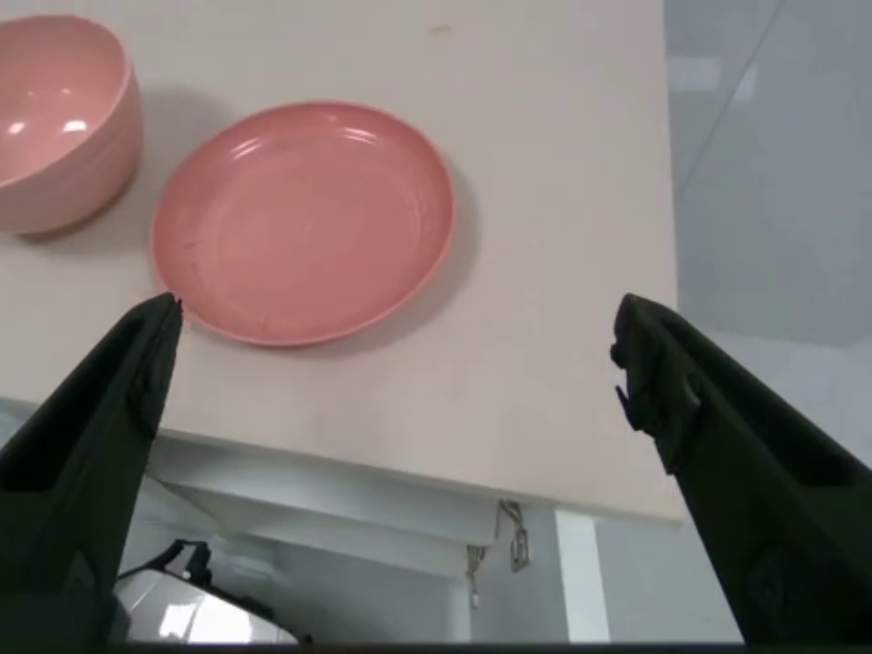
Before I do anything, I need to know how wide the pink plate is.
A. 166 mm
B. 94 mm
=> A
How far off is the pink bowl @ (8, 135) from whoever took this picture?
A. 375 mm
B. 234 mm
=> A
how far is it the pink plate @ (302, 227) to the pink bowl @ (8, 135)
A. 96 mm
B. 205 mm
=> B
